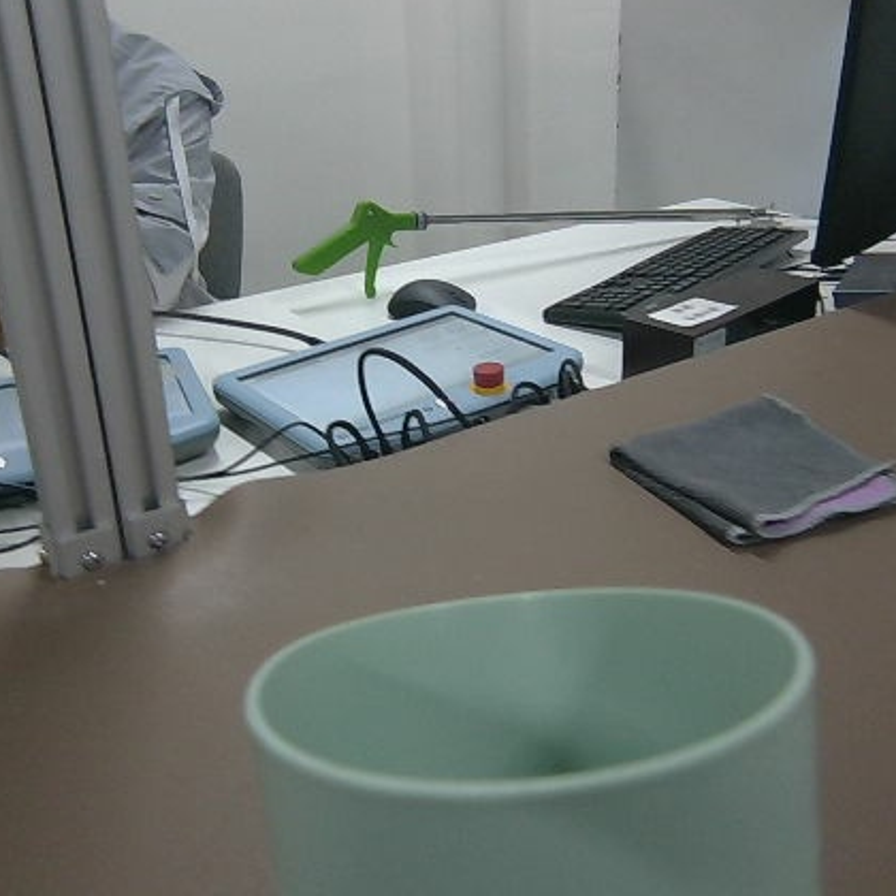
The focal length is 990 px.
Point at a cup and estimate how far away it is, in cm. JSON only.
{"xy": [551, 741], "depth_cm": 19.4}
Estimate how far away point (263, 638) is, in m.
0.439
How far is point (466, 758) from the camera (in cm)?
18.9
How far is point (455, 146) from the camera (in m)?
2.621
